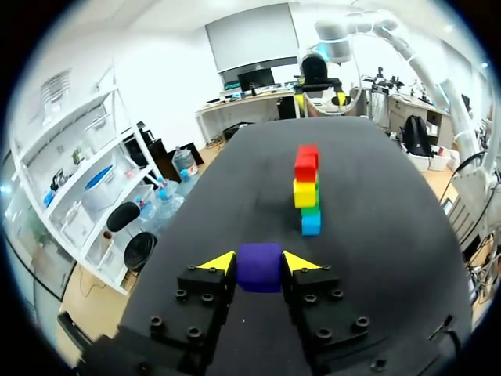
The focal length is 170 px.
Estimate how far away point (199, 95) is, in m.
2.54
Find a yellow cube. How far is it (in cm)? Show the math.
Pixel: (305, 197)
Edges: (304, 182), (304, 207)
Size in the image = 207 − 182 = 25 px
Real size ≈ 3.7 cm
Depth = focal length × real size / size in the image = 170 × 3.7 / 25 = 25.2 cm
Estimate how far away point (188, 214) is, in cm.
38.6
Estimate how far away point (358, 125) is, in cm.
58.7
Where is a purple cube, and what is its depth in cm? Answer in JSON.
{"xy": [258, 258], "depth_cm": 10.4}
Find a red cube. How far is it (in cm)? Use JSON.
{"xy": [305, 168], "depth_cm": 22.4}
